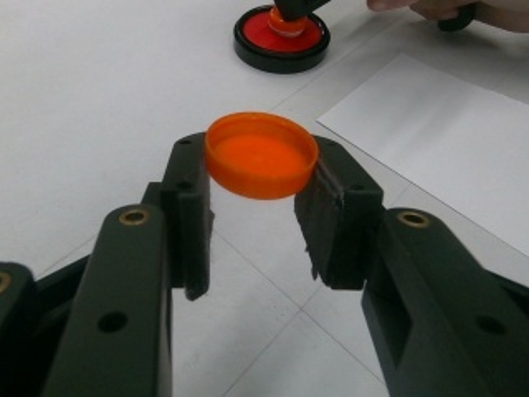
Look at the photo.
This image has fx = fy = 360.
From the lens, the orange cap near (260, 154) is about 10.8 cm away.
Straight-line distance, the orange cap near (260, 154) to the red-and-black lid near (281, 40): 17.2 cm.
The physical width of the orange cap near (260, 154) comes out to 3.2 cm.
